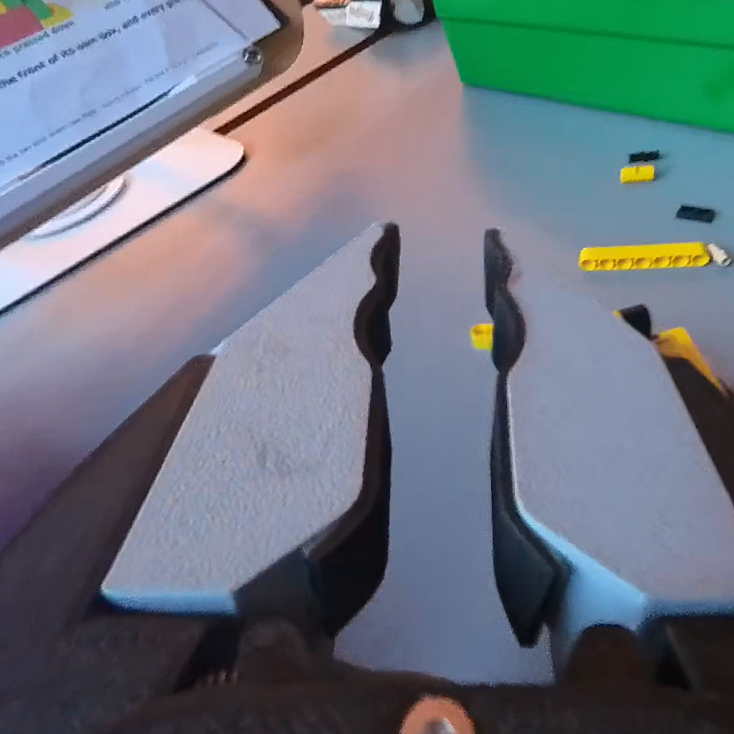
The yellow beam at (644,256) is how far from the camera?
about 0.269 m

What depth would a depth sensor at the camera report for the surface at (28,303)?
about 0.403 m

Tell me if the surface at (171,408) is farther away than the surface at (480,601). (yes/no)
no

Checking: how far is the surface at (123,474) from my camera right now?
about 0.082 m

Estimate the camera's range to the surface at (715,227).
about 0.277 m

